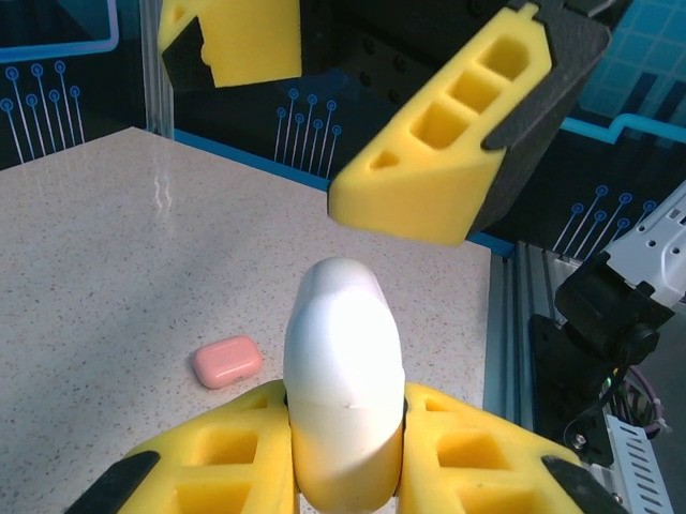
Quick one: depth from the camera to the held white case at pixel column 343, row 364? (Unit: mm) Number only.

66

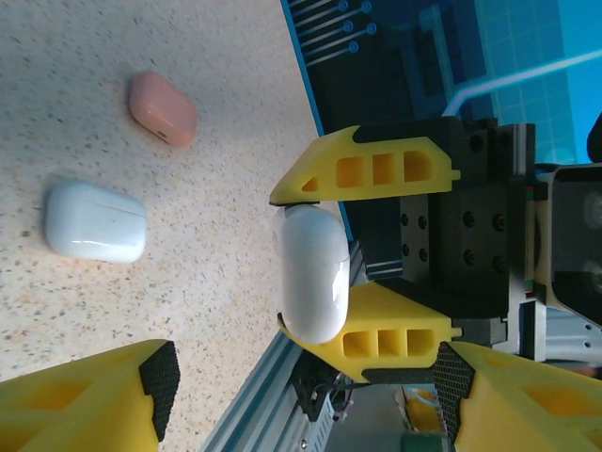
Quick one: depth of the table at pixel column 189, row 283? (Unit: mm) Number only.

294

